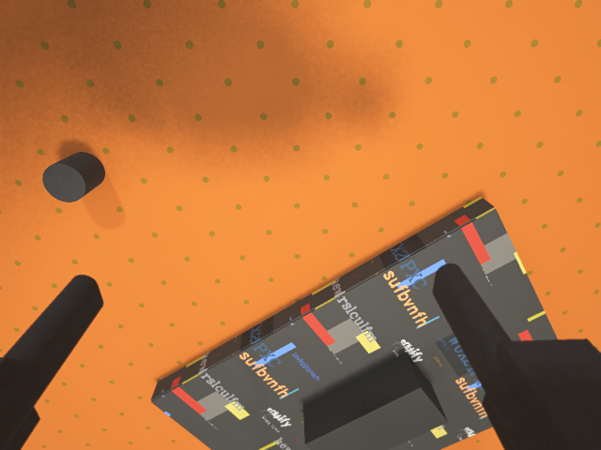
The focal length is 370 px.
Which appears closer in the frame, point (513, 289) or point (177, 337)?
point (513, 289)

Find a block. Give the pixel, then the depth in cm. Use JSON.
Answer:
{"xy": [374, 410], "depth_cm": 22.2}

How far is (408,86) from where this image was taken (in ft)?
0.61

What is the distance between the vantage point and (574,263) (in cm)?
23.6

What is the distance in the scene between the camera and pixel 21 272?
0.22 m

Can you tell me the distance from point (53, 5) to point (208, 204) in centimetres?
11.3

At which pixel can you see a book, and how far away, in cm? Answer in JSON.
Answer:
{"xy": [360, 338], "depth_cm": 23.4}

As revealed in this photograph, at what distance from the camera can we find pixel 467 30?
0.18 metres

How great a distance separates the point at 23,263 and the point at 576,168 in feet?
1.06

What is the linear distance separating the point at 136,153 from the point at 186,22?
69 millimetres

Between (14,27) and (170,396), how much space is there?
0.22 m

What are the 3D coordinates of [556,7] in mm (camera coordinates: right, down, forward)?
(120, -102, 174)

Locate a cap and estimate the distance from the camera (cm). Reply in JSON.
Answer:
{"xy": [73, 176], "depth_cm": 17.6}

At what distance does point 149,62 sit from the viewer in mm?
176

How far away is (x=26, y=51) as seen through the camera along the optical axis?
6.78 inches

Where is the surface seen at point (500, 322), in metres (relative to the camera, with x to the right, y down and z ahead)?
(0.126, 0.061, 0.233)

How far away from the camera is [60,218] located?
0.21m

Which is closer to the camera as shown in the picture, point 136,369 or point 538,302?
point 538,302

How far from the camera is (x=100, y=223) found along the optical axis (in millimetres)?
211
